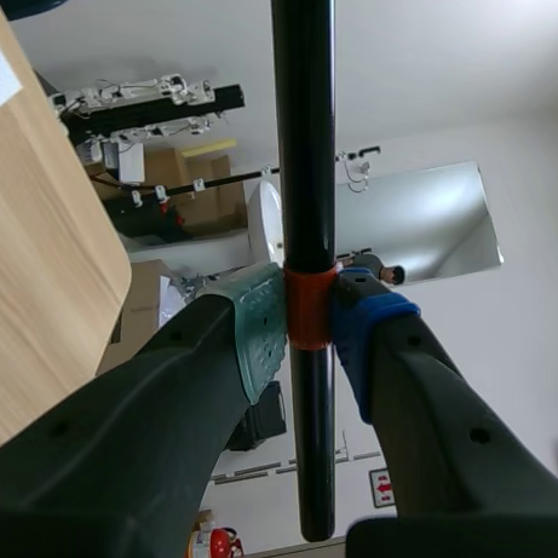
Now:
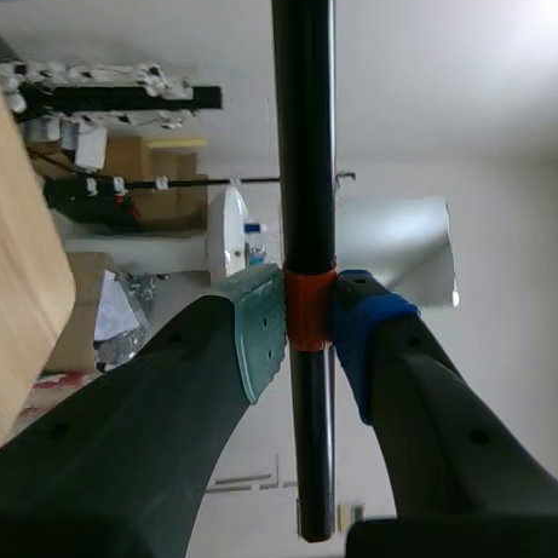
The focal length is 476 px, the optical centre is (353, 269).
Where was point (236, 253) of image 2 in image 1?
[279, 245]
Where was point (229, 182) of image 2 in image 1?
[261, 174]
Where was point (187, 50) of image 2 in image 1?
[203, 55]
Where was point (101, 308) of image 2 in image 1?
[161, 311]
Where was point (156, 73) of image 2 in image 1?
[179, 81]
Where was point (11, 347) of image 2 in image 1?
[84, 309]
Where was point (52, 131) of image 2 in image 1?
[95, 153]
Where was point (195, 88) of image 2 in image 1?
[216, 90]
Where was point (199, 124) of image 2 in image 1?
[225, 124]
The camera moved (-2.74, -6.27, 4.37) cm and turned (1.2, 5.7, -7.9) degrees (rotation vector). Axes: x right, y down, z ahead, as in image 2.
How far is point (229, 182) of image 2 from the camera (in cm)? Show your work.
Match in image 1: (261, 174)
Lens distortion: small
Corrected for the turn = (261, 174) rotated by (-1.2, -5.7, 7.9) degrees = (225, 167)
Shift in y = 167 - 182 = -15 px
Pixels from centre = 167 - 269 = -102 px
Depth = (focal length * move down - pixels from centre * move ahead) / shift = (476 * (-6.27) - (-102) * 4.37) / (-15) = (-2984.52 - (-445.74)) / (-15) = -2538.78 / (-15) = 169.3 cm
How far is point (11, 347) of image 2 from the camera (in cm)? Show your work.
Match in image 1: (84, 309)
Lens distortion: too large to triangulate
Depth by eye: about 43.4 cm
